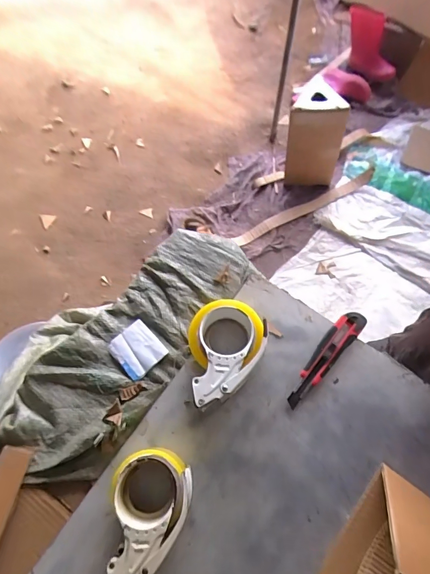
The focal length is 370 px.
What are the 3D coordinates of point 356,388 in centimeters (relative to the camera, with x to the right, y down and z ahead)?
(21.6, 15.4, 56.7)

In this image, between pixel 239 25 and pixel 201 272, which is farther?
pixel 239 25

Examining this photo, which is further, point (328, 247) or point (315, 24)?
point (315, 24)

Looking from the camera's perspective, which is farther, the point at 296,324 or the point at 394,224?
the point at 394,224

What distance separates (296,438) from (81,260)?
122.7 centimetres

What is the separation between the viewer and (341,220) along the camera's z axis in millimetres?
1482

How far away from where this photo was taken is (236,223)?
1.567m

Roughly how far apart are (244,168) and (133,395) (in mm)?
1338

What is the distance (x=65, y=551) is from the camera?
50.0 cm

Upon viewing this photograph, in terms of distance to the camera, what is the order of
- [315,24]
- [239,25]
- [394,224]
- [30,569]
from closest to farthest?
1. [30,569]
2. [394,224]
3. [315,24]
4. [239,25]

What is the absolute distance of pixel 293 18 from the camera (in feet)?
3.500

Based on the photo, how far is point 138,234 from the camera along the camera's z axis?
5.075 feet

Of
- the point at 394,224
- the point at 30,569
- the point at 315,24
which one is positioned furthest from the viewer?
the point at 315,24

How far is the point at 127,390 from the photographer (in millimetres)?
568

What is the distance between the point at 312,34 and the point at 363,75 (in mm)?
785

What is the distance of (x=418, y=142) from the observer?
61.72 inches

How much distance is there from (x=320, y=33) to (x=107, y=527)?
8.575 ft

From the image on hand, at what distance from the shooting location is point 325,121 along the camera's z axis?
138.8cm

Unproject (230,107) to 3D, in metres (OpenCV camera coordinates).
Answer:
(0.080, -0.899, 1.870)

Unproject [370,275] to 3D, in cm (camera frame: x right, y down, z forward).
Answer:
(58.4, -4.3, 140.0)

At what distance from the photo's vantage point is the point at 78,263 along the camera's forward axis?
1.520 metres

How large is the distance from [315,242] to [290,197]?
0.231m

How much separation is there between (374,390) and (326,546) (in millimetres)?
223
